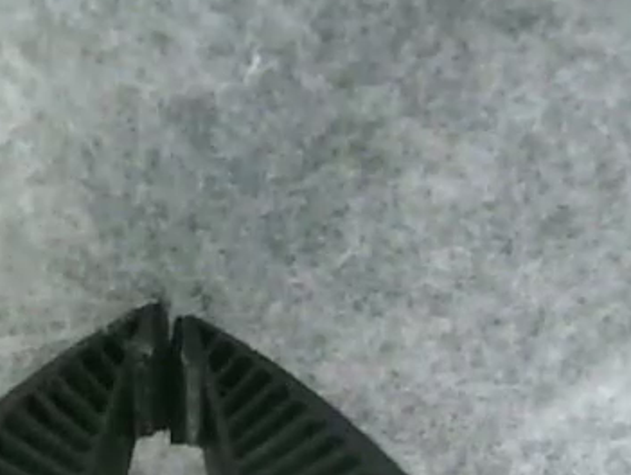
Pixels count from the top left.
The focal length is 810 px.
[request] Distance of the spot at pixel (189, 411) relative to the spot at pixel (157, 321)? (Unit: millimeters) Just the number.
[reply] 16
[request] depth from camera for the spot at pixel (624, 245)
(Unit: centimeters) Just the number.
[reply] 13
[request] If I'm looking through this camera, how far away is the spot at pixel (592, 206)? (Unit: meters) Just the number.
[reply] 0.13
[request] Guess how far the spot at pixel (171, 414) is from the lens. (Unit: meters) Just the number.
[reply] 0.12
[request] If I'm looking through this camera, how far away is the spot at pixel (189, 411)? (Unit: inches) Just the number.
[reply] 4
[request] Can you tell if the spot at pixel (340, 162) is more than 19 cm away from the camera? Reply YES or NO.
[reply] NO
